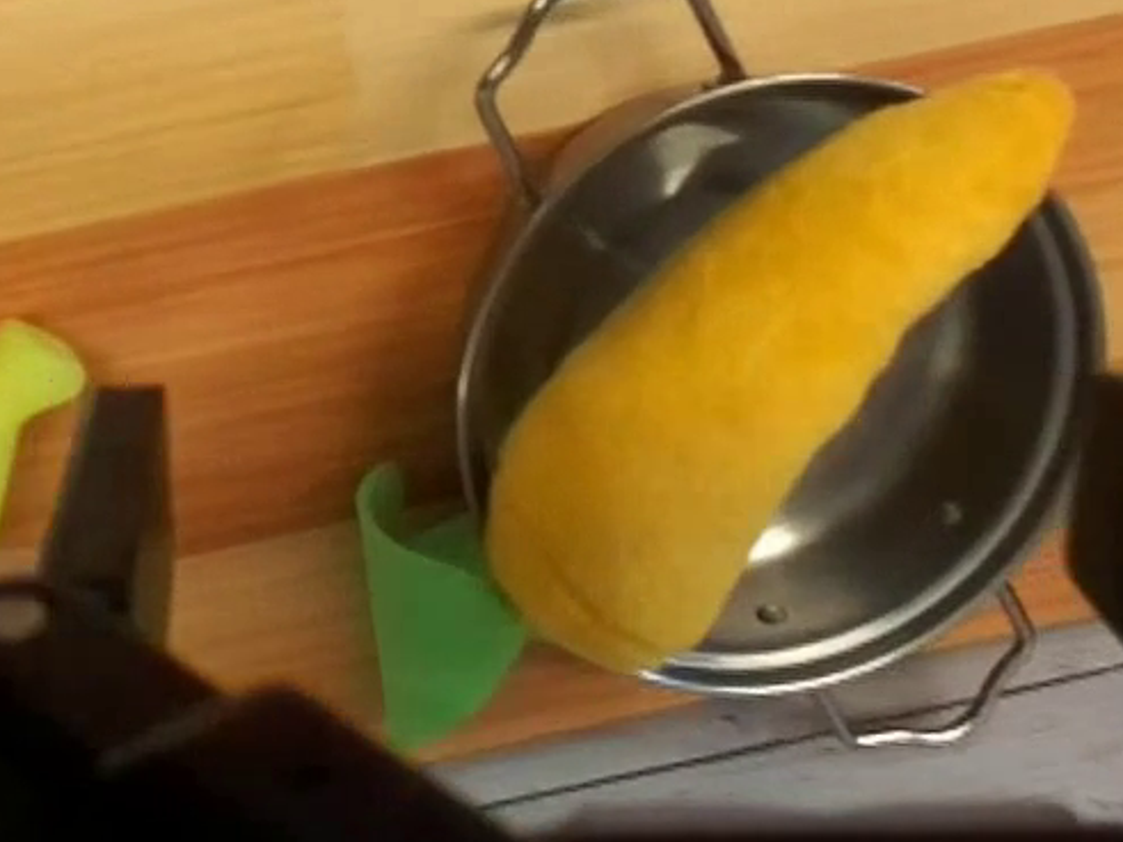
**Question:** What's the spatial distance between the pot seen at <929, 497> and the yellow toy seen at <655, 451>, in cm?
**Answer:** 7.6 centimetres

**Question:** Looking at the picture, what's the actual width of the yellow toy seen at <655, 451>, in cm?
**Answer:** 3.5 centimetres

**Question:** Give an estimate of the overall length of the yellow toy seen at <655, 451>. Answer in cm.
**Answer:** 10.6 centimetres

